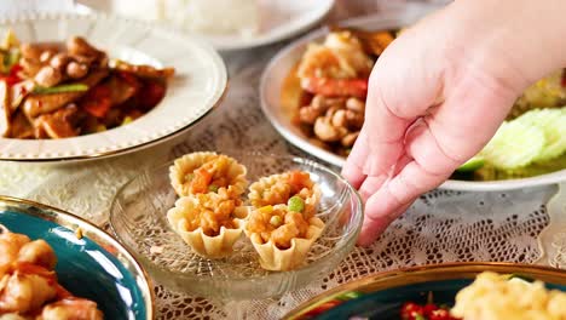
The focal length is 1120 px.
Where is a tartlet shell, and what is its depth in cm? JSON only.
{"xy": [198, 234], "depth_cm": 68.4}
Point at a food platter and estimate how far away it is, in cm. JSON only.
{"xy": [243, 255], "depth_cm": 70.0}
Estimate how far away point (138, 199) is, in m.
0.734
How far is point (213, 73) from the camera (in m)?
0.886
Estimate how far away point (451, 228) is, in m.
0.763
